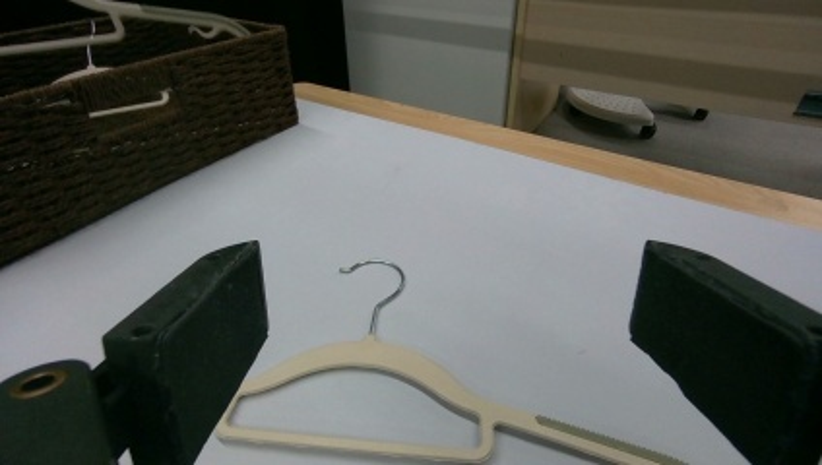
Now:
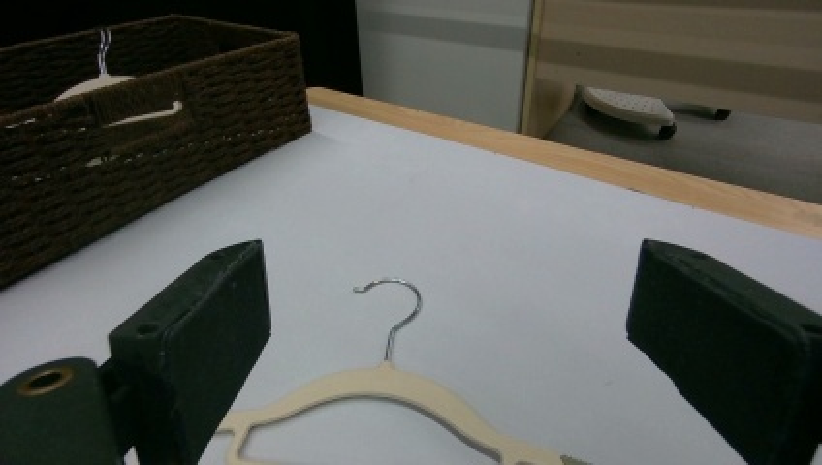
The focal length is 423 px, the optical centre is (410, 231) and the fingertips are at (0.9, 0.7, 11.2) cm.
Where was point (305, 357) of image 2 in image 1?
[292, 332]
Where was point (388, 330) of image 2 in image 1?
[373, 307]
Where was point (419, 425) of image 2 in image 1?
[403, 393]
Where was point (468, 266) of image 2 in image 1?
[450, 248]
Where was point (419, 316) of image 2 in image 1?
[403, 294]
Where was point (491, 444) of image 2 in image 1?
[470, 407]
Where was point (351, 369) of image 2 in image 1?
[337, 342]
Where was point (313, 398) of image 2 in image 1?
[299, 369]
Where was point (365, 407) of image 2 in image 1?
[351, 377]
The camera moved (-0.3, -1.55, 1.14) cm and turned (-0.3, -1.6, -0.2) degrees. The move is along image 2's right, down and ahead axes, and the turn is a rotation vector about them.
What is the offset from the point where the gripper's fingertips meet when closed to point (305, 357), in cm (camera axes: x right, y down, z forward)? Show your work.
Same point in image 1: (292, 332)
Lens distortion: small
Without the rotation = (292, 332) rotated by (0.3, 1.6, 0.2) degrees = (304, 329)
Shift in y = 329 - 357 = -28 px
Pixels from centre = 329 - 231 = 98 px
Depth = (focal length * move down - pixels from centre * move ahead) / shift = (423 * (-1.55) - 98 * 1.14) / (-28) = (-655.65 - 111.72) / (-28) = -767.37 / (-28) = 27.4 cm
Right of the camera = (x - centre x) * depth / focal length = (305 - 410) * 27.4 / 423 = -6.8 cm
Down from the camera = (y - centre y) * depth / focal length = (357 - 231) * 27.4 / 423 = 8.2 cm
Offset = (right, down, depth) - fingertips = (-6.8, 8.2, 27.4) - (0.9, 0.7, 11.2) = (-7.7, 7.5, 16.2) cm
Is that point where the fingertips would close? no
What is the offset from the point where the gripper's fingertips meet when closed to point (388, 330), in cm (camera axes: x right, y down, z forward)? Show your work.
Same point in image 1: (373, 307)
Lens distortion: small
Without the rotation = (373, 307) rotated by (0.3, 1.6, 0.2) degrees = (385, 304)
Shift in y = 304 - 330 = -26 px
Pixels from centre = 304 - 231 = 73 px
Depth = (focal length * move down - pixels from centre * move ahead) / shift = (423 * (-1.55) - 73 * 1.14) / (-26) = (-655.65 - 83.22) / (-26) = -738.87 / (-26) = 28.4 cm
Right of the camera = (x - centre x) * depth / focal length = (388 - 410) * 28.4 / 423 = -1.5 cm
Down from the camera = (y - centre y) * depth / focal length = (330 - 231) * 28.4 / 423 = 6.6 cm
Offset = (right, down, depth) - fingertips = (-1.5, 6.6, 28.4) - (0.9, 0.7, 11.2) = (-2.4, 5.9, 17.2) cm
Is that point where the fingertips would close? no
